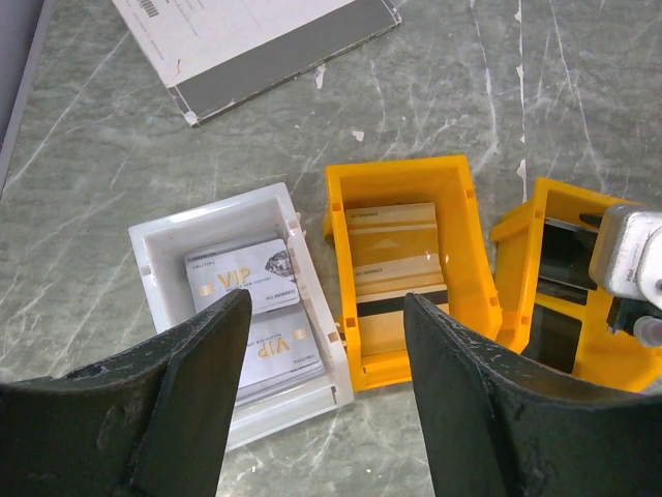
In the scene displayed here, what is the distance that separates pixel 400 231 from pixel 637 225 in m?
0.208

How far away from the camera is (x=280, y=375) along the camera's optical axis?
1.152ft

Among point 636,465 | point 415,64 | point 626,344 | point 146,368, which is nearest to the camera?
point 636,465

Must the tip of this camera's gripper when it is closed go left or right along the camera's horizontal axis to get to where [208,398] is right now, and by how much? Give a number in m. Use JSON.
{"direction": "left", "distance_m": 0.032}

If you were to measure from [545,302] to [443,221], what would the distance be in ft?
0.454

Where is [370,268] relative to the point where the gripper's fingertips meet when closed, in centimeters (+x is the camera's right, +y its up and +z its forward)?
(3.6, 0.3, 21.7)

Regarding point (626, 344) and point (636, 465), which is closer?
point (636, 465)

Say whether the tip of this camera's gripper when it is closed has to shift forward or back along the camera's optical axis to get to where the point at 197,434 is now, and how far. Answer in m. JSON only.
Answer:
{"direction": "back", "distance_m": 0.054}

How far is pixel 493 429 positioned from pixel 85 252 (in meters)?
0.386

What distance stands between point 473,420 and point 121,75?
450 mm

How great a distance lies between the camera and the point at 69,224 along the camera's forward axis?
14.39 inches

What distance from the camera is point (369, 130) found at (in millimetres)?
417

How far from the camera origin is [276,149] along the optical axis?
402mm

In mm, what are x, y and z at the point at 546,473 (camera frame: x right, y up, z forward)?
(31, -32, 57)

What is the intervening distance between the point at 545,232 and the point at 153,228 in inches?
13.41

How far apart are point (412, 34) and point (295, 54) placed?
136 mm

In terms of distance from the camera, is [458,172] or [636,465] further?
[458,172]

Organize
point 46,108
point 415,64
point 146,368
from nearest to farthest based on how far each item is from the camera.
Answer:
1. point 146,368
2. point 46,108
3. point 415,64

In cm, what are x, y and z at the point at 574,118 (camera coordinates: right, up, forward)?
(27.3, 14.8, 44.8)

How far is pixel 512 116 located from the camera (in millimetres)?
439

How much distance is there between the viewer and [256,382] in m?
0.349

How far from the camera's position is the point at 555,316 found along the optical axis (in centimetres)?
39.5

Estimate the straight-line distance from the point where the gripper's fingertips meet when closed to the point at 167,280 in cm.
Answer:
20.0

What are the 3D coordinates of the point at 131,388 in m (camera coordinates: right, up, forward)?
(-0.032, -0.022, 0.065)

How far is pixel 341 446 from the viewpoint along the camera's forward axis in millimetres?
352

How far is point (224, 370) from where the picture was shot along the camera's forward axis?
118 millimetres

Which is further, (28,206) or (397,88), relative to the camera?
(397,88)
